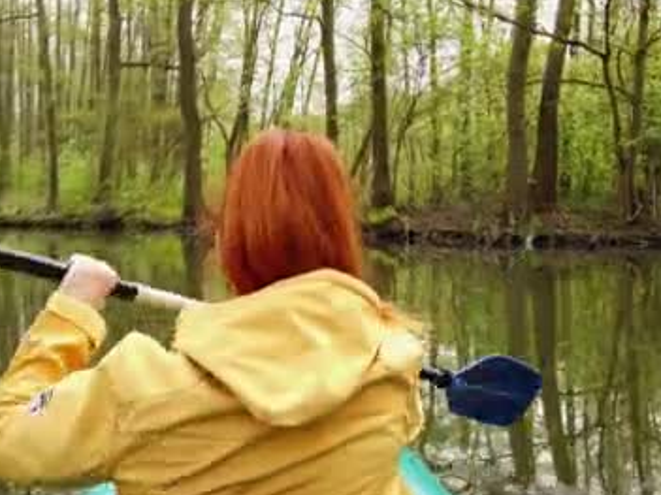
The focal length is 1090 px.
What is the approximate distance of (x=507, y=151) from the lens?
1826cm

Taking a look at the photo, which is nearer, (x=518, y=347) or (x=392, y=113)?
(x=518, y=347)

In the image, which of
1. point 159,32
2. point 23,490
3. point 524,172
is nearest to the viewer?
point 23,490

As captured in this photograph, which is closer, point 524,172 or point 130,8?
point 524,172

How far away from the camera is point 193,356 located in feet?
4.54

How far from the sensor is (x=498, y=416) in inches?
110

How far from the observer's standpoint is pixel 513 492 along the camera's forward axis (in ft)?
14.1

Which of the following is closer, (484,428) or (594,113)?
(484,428)

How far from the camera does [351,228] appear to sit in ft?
5.13

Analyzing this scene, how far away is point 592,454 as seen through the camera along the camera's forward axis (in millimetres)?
4777

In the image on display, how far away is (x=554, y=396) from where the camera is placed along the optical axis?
18.9ft

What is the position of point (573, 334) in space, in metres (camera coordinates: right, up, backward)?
(1.75, -0.62, -7.93)

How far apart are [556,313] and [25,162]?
2534 centimetres

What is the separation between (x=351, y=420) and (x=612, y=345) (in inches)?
250

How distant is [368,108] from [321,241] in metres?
21.8

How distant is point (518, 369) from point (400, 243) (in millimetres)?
15522

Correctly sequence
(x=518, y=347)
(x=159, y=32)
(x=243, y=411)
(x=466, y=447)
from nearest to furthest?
(x=243, y=411)
(x=466, y=447)
(x=518, y=347)
(x=159, y=32)

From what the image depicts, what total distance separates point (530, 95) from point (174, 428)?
60.6 feet

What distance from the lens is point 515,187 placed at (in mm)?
16796

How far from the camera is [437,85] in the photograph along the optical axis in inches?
823

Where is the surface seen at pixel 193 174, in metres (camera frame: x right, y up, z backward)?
(-2.69, 1.44, -21.12)

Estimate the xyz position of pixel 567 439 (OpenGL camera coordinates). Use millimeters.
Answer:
(1085, -880, -5033)

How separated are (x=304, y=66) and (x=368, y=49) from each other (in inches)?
277
